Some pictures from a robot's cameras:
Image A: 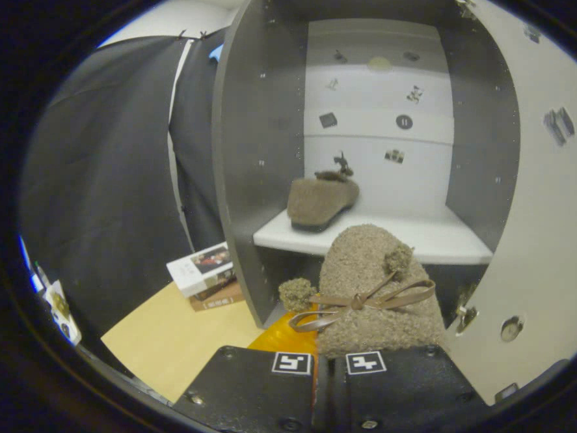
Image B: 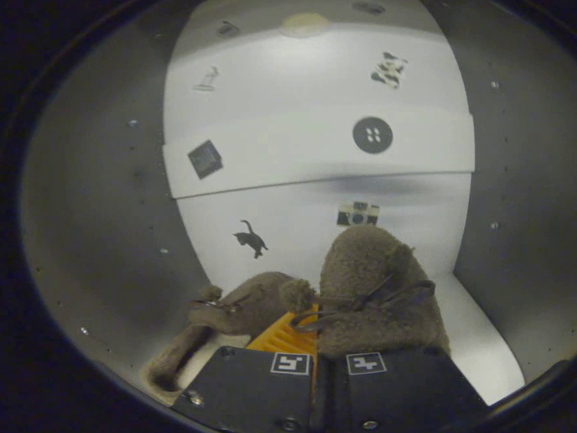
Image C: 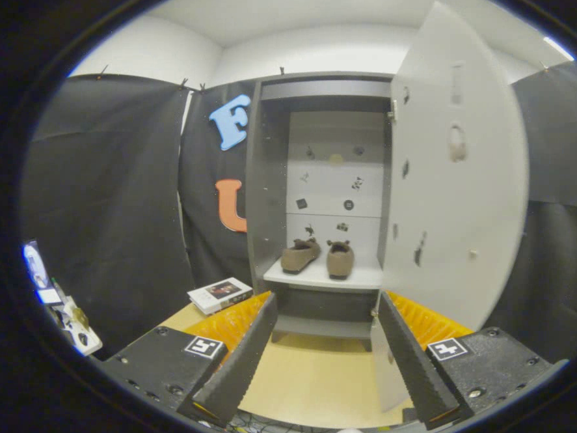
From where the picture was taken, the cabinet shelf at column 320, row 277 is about 587 millimeters away.
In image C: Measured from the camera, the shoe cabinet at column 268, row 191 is 617 millimeters away.
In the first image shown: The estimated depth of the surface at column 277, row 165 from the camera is 363 millimeters.
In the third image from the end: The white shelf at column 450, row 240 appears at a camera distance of 247 millimeters.
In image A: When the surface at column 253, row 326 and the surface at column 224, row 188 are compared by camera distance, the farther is the surface at column 253, row 326.
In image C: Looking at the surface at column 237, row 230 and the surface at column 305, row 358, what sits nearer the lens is the surface at column 305, row 358.
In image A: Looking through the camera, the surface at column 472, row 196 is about 267 millimeters away.
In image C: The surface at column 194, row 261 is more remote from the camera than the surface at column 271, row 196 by 631 millimeters.
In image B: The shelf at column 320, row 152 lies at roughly 190 millimeters from the camera.
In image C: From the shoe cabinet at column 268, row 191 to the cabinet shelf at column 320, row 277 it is 320 millimeters.
